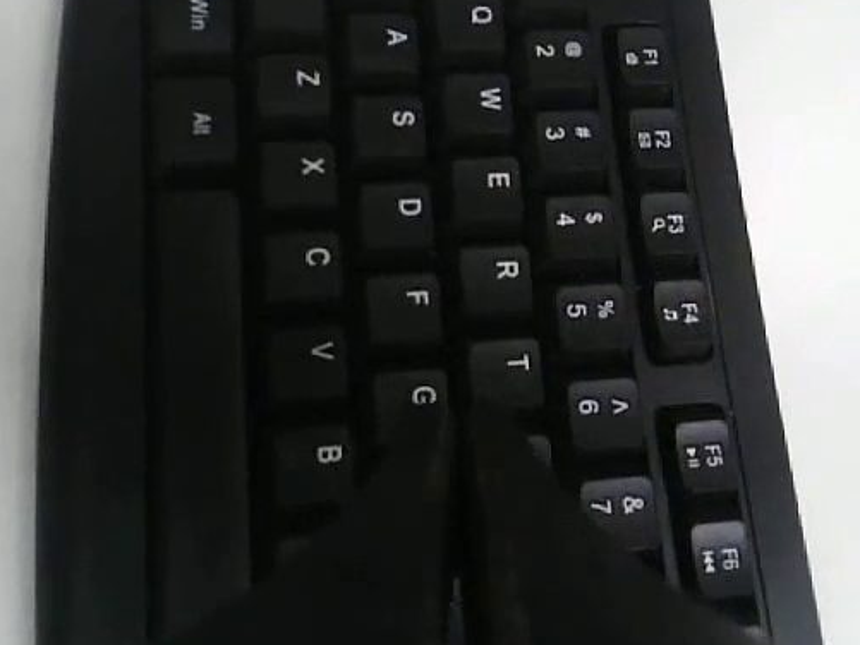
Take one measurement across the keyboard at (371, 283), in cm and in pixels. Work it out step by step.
Actual size ≈ 14.3 cm
Endpoints: (45, 309), (748, 255)
Size in the image = √((748 − 45)² + (309 − 255)²) = 705 px
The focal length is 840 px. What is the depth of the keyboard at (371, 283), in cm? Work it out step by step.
Depth = focal length × actual size ÷ size in the image = 840 × 14.3 ÷ 705 = 17.0 cm
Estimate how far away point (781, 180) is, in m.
0.21
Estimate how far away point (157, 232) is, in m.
0.17
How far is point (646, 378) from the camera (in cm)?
17.2
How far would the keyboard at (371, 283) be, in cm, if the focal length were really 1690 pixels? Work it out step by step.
Depth = focal length × actual size ÷ size in the image = 1690 × 14.3 ÷ 705 = 34.3 cm
